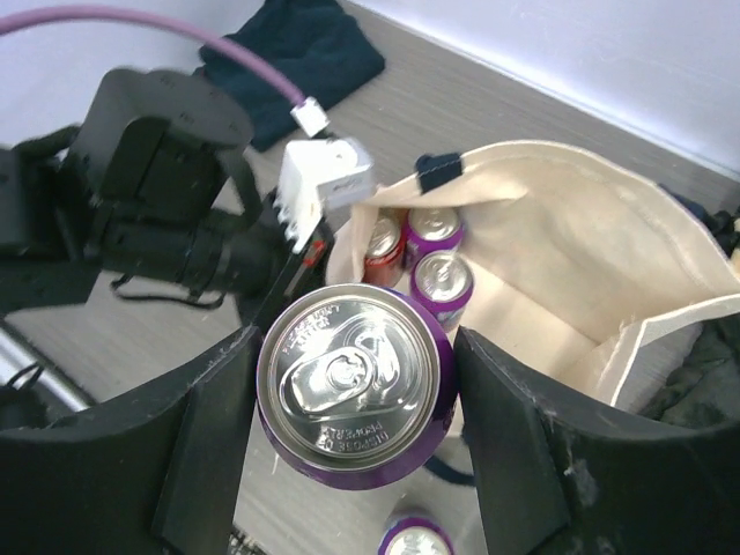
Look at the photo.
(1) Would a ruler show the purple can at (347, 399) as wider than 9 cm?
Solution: no
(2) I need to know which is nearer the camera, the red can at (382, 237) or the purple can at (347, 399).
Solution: the purple can
